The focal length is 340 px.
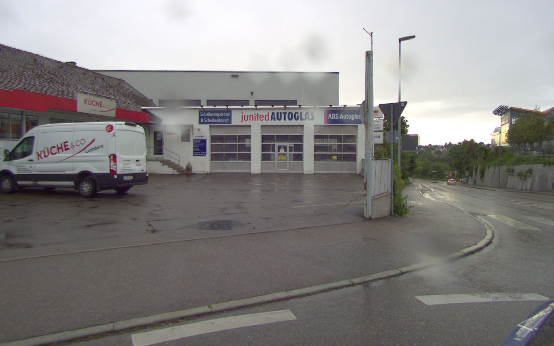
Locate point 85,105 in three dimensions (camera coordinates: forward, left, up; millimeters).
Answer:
(17834, 10529, 3539)

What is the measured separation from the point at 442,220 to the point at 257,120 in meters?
16.8

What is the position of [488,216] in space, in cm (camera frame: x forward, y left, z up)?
(1207, -720, -142)

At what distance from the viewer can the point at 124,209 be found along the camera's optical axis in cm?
861

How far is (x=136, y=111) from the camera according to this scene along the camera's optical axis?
71.9 feet

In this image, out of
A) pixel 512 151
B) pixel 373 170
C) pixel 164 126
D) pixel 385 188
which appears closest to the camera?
pixel 373 170

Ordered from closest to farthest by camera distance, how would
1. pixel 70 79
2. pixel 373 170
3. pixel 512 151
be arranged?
1. pixel 373 170
2. pixel 70 79
3. pixel 512 151

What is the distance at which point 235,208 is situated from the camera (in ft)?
29.9

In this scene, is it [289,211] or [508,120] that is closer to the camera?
[289,211]

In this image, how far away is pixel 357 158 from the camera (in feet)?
81.8

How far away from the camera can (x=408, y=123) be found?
70.0m

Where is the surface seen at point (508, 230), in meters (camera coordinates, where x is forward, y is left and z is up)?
(8.94, -5.80, -1.37)

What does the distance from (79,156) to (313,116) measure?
55.5 feet

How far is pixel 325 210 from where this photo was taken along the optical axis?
887 centimetres

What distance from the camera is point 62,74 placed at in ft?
70.3

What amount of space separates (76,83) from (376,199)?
21.1 metres

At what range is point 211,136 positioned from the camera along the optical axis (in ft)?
88.8

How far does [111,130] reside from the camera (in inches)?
415

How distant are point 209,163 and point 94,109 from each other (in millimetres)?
8899

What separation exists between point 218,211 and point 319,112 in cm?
1733

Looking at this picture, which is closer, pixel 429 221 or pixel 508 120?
pixel 429 221

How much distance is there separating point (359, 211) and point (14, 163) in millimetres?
11511

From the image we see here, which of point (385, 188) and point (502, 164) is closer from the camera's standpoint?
point (385, 188)
